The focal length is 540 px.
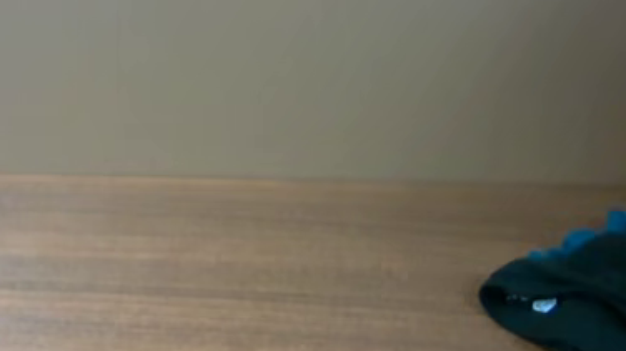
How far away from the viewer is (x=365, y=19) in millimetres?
547

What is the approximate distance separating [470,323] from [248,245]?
0.658 ft

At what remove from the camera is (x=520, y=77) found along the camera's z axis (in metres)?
0.57

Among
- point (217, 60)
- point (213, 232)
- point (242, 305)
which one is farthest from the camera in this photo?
point (217, 60)

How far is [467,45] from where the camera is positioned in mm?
561

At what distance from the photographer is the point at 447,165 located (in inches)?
24.31

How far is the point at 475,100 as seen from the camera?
585 millimetres

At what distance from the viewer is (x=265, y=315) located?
15.82 inches

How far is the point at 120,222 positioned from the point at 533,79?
0.45 m

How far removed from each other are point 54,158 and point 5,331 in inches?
11.24

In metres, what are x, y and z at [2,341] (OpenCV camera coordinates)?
(-0.219, 0.117, 0.360)

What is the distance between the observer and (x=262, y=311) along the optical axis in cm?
40.6

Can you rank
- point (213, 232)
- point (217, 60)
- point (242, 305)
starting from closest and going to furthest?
point (242, 305)
point (213, 232)
point (217, 60)

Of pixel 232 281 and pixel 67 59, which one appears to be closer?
pixel 232 281

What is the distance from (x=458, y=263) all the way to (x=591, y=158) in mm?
245

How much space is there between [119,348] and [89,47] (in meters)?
0.33

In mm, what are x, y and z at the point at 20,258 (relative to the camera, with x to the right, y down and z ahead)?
(-258, 73, 454)

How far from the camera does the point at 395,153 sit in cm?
61.1

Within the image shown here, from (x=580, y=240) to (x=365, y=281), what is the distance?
185 mm

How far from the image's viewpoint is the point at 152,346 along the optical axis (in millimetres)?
365

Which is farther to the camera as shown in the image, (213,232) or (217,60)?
(217,60)

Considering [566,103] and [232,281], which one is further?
[566,103]

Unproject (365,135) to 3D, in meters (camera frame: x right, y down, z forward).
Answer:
(0.056, -0.044, 0.601)
